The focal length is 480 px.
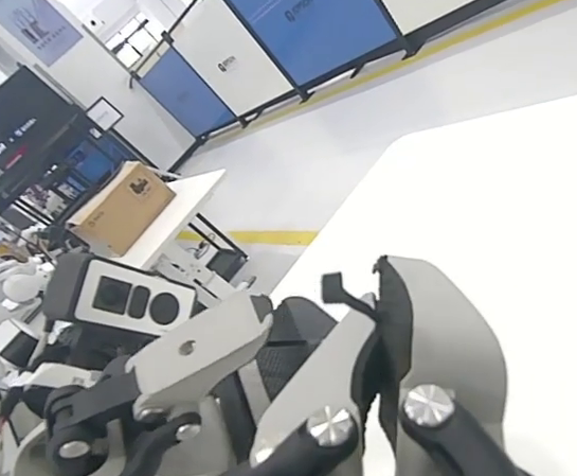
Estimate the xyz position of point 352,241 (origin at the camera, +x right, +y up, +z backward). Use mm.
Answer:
(86, -7, -602)

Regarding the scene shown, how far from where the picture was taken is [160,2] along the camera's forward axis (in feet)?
17.808

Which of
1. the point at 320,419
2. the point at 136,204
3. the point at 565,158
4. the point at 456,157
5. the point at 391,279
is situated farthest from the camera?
the point at 136,204

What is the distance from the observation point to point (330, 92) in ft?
12.637

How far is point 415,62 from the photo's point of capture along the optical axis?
117.94 inches

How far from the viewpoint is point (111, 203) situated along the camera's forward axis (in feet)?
5.797

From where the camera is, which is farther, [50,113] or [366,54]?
[50,113]

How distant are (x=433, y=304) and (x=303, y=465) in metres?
0.046

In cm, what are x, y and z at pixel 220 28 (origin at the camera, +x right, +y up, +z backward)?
(-45.9, 167.7, -435.7)

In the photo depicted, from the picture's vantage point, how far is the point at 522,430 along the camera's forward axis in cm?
26.2

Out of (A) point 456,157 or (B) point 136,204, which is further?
(B) point 136,204

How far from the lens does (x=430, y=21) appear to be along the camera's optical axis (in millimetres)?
2915

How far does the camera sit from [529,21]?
223.6 cm

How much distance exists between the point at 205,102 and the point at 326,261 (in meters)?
4.886

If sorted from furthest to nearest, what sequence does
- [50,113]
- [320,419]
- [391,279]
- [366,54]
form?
[50,113] → [366,54] → [391,279] → [320,419]

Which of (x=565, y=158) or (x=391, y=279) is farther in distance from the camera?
(x=565, y=158)

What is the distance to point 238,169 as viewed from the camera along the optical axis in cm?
434.9

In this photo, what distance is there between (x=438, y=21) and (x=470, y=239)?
2.877 meters

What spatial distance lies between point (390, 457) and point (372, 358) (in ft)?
0.849

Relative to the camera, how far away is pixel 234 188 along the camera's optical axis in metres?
4.055

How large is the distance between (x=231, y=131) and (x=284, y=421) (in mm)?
5444

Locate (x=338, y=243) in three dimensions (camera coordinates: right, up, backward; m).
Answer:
(0.072, -0.010, -0.626)

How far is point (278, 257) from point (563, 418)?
2.388 m
